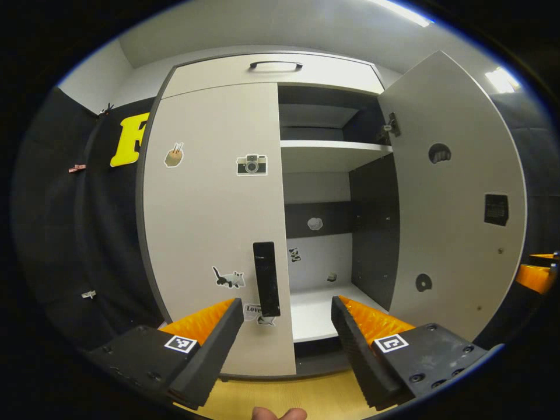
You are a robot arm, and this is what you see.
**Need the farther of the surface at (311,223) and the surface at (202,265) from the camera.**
surface at (311,223)

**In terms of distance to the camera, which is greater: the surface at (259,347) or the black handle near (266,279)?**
surface at (259,347)

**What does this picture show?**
A fisheye view of a pale cabinet with dark sides, its right door open and its left door closed, with a gripper's two black and orange fingers in front of it.

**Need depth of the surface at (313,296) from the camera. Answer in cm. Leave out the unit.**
54.1

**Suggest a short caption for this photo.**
A gripper faces a sticker-covered cabinet with one door open.

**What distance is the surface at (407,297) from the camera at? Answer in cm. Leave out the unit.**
27.9

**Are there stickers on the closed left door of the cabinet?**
Yes, several stickers are on the left door.

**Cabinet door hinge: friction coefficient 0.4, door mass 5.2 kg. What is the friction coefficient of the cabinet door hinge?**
It is 0.4.

